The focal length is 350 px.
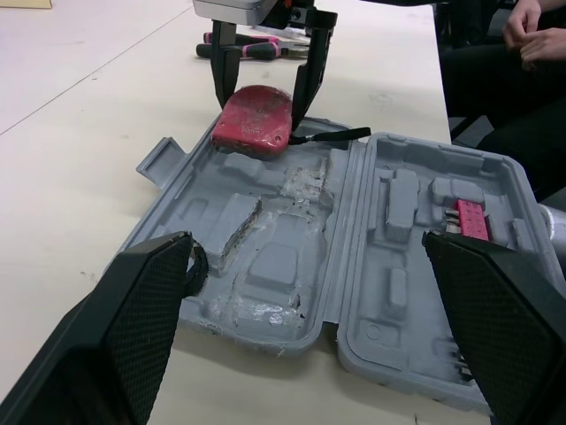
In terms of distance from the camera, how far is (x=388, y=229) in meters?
0.223

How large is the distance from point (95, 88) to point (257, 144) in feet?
0.742

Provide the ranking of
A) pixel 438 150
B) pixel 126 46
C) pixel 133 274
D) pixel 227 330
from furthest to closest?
1. pixel 126 46
2. pixel 438 150
3. pixel 227 330
4. pixel 133 274

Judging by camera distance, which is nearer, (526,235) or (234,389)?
(234,389)

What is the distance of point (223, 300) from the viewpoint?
0.630ft

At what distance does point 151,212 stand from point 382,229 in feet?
0.486

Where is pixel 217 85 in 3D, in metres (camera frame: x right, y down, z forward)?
(-0.052, -0.103, 0.286)

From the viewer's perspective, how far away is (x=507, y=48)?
0.851 metres

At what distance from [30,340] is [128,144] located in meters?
0.173

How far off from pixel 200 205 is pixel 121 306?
18.0 centimetres

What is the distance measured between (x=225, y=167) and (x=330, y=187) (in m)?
0.078

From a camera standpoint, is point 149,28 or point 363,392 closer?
point 363,392

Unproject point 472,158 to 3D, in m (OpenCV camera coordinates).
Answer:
(0.155, -0.043, 0.277)

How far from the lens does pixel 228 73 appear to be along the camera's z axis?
284 millimetres

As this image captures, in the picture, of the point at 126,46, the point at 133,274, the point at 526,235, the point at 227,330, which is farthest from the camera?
the point at 126,46

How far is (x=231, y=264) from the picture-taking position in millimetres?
209

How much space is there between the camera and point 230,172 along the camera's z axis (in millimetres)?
258

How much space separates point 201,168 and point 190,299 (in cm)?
11.2

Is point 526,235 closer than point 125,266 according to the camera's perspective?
No

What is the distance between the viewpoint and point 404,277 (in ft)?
0.668

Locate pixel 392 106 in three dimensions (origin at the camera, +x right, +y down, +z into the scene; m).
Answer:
(0.118, -0.111, 0.367)

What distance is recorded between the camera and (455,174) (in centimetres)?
27.8

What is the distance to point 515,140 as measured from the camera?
30.39 inches
